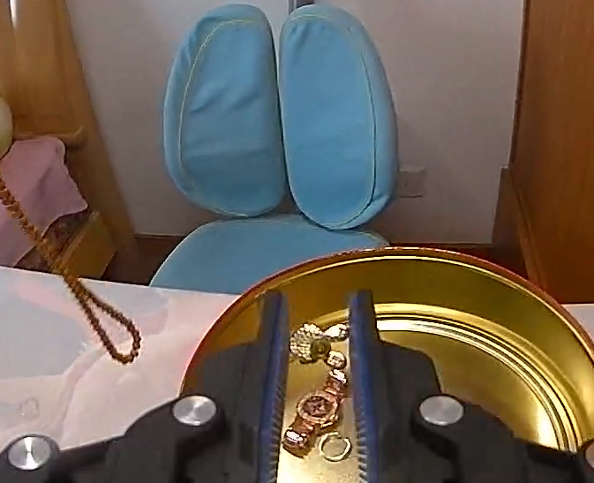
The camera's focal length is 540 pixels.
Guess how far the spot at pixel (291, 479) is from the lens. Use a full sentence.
In this image, the depth of the spot at pixel (291, 479) is roughly 34.7 cm.
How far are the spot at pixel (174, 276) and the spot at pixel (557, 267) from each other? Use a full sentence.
The 3D distance between the spot at pixel (174, 276) and the spot at pixel (557, 267) comes to 68.7 cm.
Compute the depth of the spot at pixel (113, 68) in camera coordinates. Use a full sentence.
The spot at pixel (113, 68) has a depth from the camera of 127.0 cm.
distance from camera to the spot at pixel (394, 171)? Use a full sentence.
The distance from the camera to the spot at pixel (394, 171) comes out to 90.3 cm.
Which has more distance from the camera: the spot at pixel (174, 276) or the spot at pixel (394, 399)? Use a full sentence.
Between the spot at pixel (394, 399) and the spot at pixel (174, 276), the greater distance from the camera belongs to the spot at pixel (174, 276).
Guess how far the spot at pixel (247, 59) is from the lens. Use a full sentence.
From the lens, the spot at pixel (247, 59) is about 90.1 cm away.
